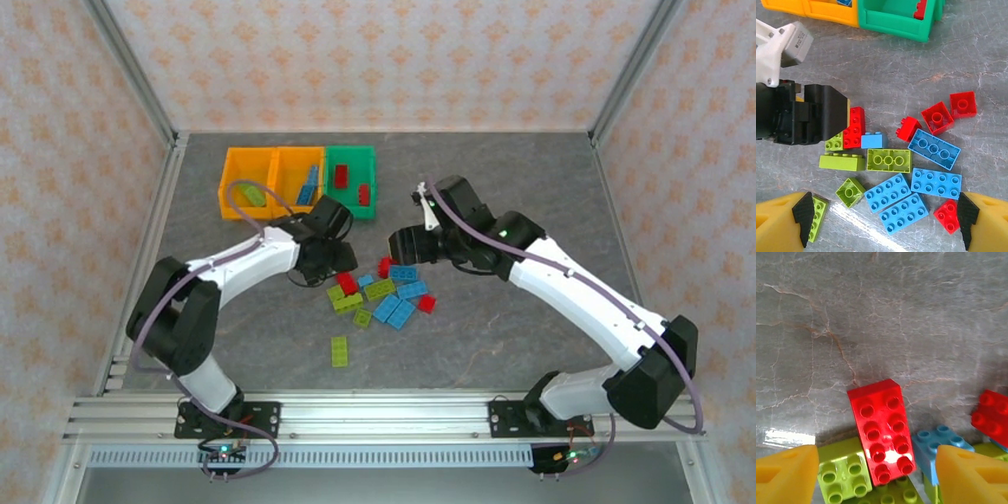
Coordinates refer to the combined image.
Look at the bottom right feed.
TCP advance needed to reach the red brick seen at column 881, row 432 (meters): 0.032
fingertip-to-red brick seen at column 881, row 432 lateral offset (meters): 0.003 to the right
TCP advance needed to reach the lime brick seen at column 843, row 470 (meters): 0.021
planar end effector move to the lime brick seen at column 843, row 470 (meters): 0.021 to the left, then 0.035 down
